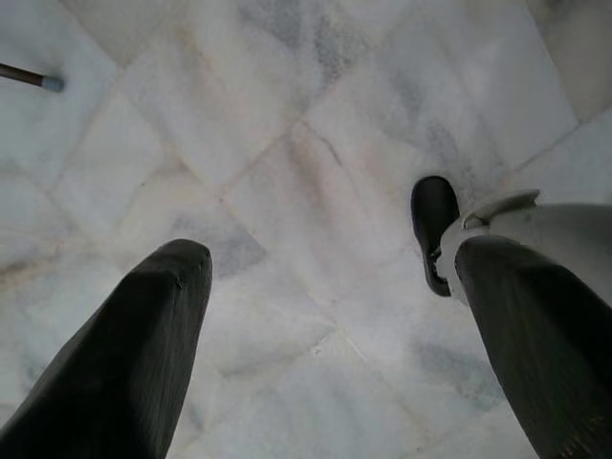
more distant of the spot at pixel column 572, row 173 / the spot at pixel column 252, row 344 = The spot at pixel column 252, row 344
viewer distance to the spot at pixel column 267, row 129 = 66.2 cm
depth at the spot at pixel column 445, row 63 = 60.0 cm
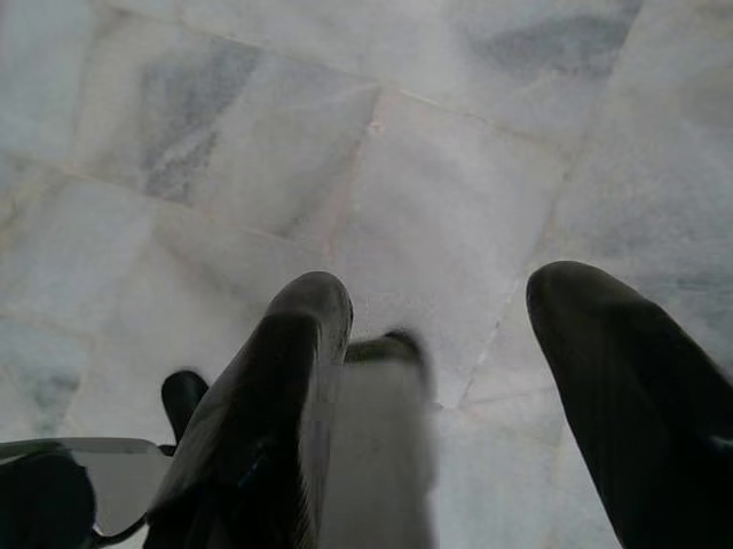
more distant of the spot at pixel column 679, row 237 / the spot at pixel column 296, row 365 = The spot at pixel column 679, row 237
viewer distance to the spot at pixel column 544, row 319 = 9.2 cm
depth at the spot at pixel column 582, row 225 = 60.7 cm
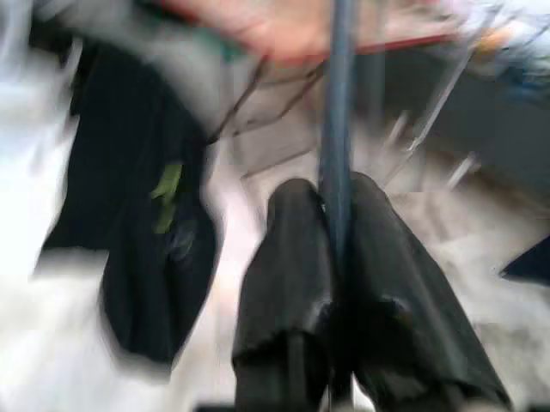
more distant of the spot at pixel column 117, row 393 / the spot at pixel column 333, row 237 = The spot at pixel column 117, row 393
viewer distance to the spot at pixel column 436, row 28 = 100.7 cm
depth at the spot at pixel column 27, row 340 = 85.9 cm
